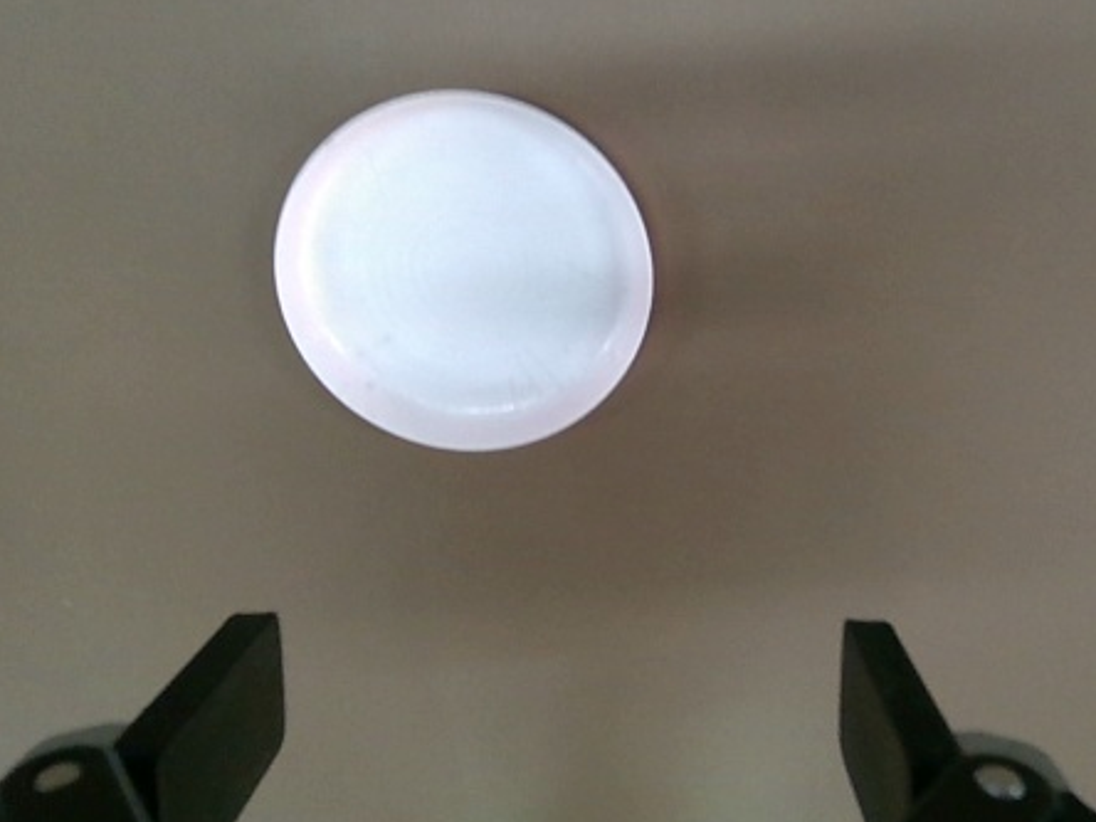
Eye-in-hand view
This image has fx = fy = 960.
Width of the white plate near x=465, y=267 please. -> 18.3 centimeters.
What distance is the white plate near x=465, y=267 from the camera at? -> 48.2 centimeters.
